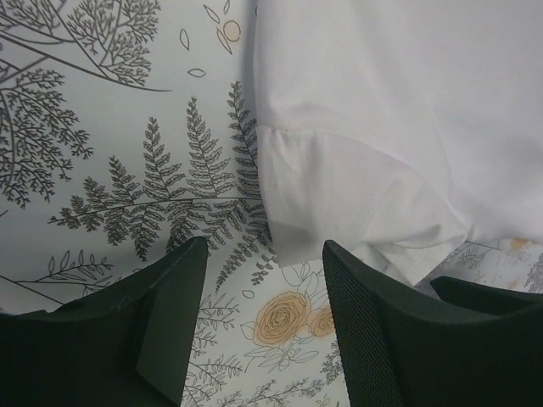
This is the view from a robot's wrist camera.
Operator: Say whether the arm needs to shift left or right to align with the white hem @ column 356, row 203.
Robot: Right
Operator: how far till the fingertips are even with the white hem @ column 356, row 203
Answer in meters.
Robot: 0.022 meters
